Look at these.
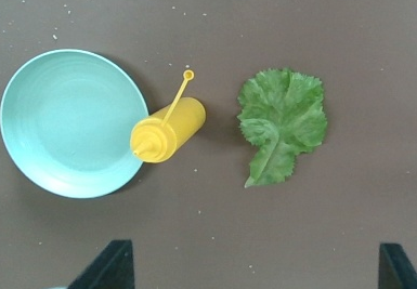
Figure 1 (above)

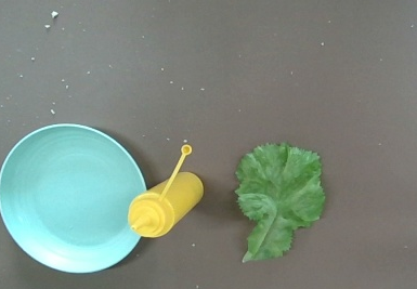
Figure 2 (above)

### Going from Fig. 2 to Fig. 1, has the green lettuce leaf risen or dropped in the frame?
Risen.

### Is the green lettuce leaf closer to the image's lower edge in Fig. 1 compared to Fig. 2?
No.

